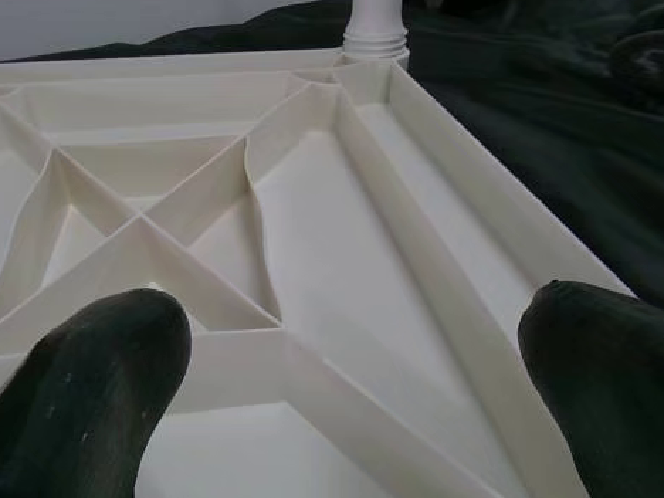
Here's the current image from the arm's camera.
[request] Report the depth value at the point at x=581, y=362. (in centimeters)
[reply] 8.6cm
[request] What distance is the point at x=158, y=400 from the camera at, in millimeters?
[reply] 89mm
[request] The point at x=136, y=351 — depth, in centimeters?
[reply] 7.9cm
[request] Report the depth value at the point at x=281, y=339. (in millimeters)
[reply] 164mm
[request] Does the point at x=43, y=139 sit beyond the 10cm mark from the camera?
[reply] yes
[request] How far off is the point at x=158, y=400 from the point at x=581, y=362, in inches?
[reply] 2.6in
